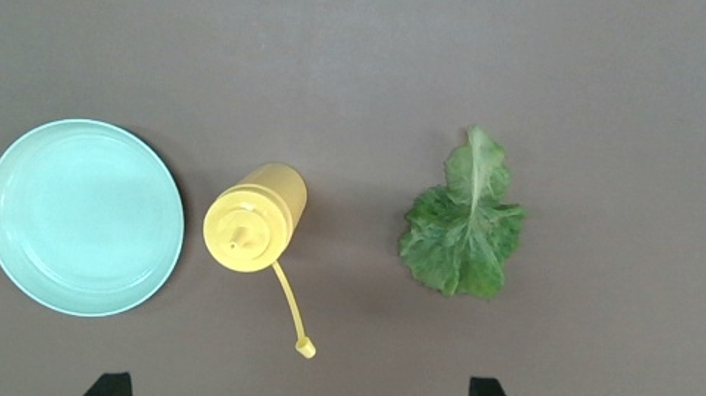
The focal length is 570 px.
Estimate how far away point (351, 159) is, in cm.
56.8
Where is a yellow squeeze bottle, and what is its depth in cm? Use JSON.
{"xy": [249, 224], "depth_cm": 40.3}
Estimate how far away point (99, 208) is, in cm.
57.3
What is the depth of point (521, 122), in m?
0.559
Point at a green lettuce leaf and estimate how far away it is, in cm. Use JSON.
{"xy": [463, 233], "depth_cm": 56.0}
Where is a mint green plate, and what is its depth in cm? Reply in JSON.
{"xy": [83, 206], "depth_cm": 57.3}
